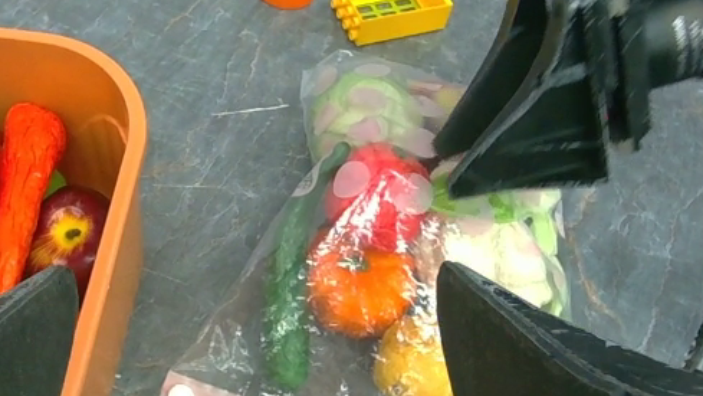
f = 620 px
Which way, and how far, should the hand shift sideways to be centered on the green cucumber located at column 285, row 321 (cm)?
It's 1.7 centimetres right.

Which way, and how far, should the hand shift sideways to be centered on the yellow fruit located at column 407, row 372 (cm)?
It's 8.9 centimetres right.

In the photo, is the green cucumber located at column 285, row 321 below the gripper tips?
Yes.

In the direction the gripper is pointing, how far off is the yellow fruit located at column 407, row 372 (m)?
Around 0.076 metres forward.

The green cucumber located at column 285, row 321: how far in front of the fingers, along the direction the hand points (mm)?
Looks like 112 millimetres.

